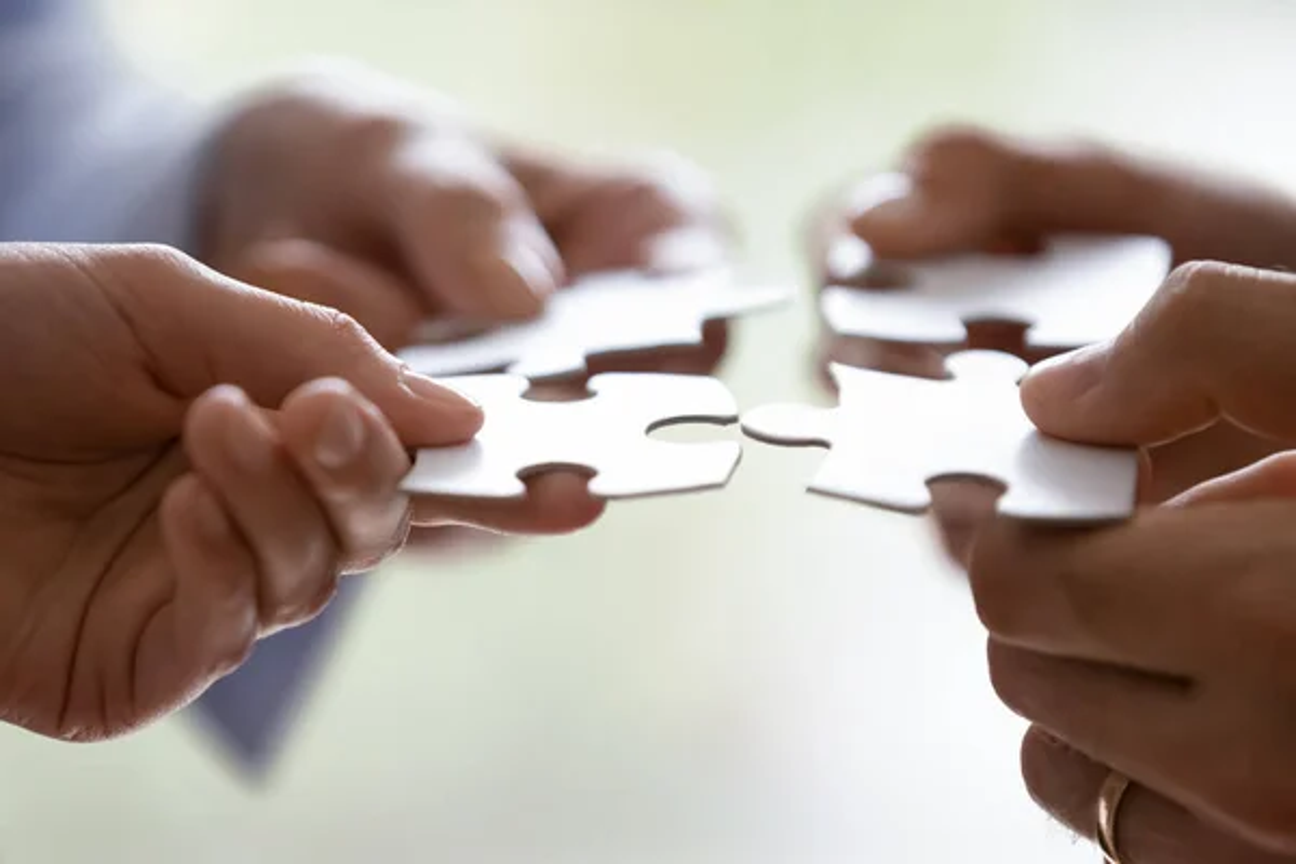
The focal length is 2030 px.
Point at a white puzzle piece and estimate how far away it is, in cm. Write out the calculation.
Position in the image: (951, 443)
Opposite edges: (748, 413), (1137, 478)
Span in the image = √((1137 - 748)² + (478 - 413)²) = 394 px
Actual span ≈ 6.5 cm
Depth = focal length · actual span / span in the image = 2030 · 6.5 / 394 = 33.5 cm
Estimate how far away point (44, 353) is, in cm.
34.4
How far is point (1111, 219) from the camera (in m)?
0.467
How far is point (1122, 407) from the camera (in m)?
0.329
